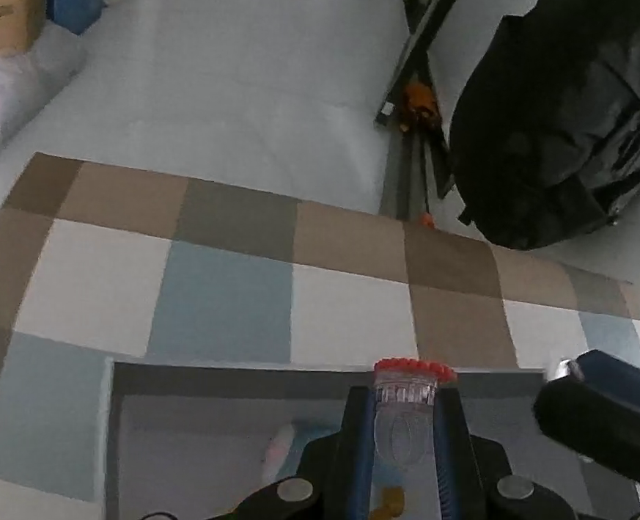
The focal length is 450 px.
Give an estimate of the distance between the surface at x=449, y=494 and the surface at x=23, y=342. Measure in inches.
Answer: 6.9 inches.
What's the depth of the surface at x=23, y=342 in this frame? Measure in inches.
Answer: 6.4 inches.
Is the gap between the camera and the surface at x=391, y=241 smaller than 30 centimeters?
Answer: Yes.
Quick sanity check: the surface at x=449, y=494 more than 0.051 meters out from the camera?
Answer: Yes.
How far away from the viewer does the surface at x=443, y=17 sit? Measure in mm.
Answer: 847 millimeters.
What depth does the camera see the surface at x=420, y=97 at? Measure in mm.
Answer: 1080 millimeters.
